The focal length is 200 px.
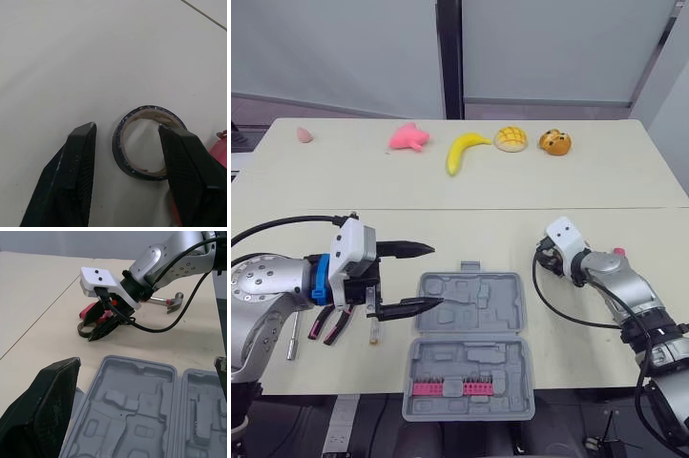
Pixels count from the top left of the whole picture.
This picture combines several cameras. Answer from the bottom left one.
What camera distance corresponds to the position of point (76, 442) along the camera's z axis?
235 mm

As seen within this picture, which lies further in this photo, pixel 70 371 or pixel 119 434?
pixel 119 434

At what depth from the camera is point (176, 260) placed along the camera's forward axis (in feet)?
0.852

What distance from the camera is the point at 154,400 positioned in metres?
0.268

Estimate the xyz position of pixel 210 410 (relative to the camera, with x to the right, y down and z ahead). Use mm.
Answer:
(125, 84, 239)

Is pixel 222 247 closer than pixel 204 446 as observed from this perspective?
No

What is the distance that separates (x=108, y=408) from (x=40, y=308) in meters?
0.325

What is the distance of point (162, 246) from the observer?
280mm

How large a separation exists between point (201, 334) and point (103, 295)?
21.2cm

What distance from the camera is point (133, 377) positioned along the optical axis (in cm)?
30.4

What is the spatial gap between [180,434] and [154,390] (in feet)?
0.247

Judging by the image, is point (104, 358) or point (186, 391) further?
point (104, 358)

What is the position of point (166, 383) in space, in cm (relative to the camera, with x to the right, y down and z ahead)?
(7.6, 5.6, 27.5)

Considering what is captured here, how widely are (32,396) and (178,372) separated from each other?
11.03 inches

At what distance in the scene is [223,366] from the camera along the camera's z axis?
0.293 ft

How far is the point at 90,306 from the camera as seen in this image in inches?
17.51

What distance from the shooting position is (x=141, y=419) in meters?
0.254

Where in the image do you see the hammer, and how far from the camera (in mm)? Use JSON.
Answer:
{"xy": [167, 301], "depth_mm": 442}
